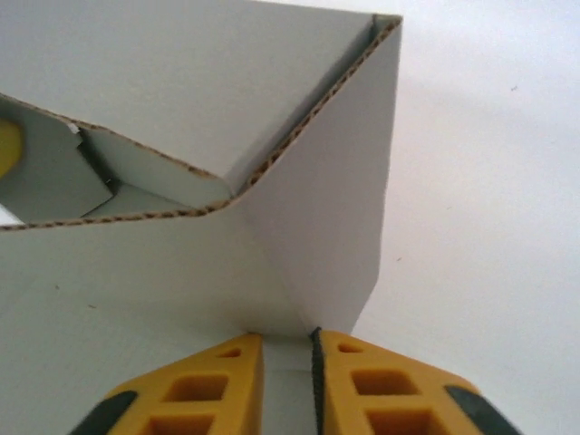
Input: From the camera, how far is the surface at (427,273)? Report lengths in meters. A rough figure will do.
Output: 0.20
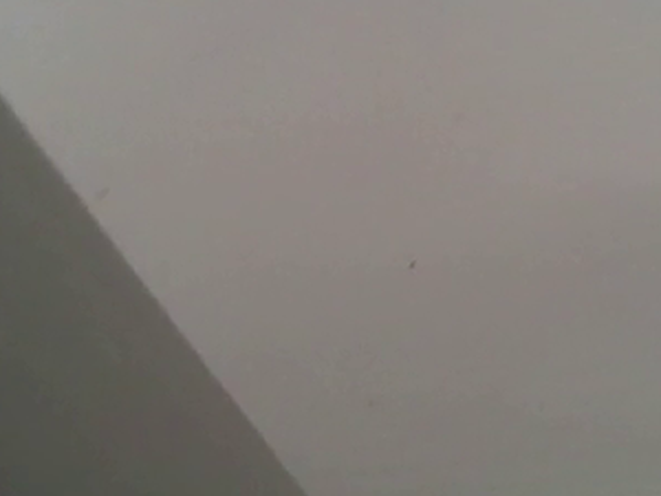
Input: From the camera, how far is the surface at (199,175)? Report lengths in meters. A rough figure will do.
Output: 0.26
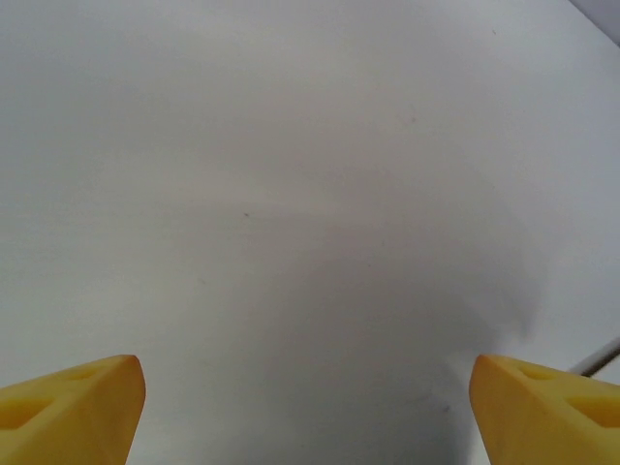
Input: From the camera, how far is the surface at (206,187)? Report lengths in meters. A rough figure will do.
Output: 0.18
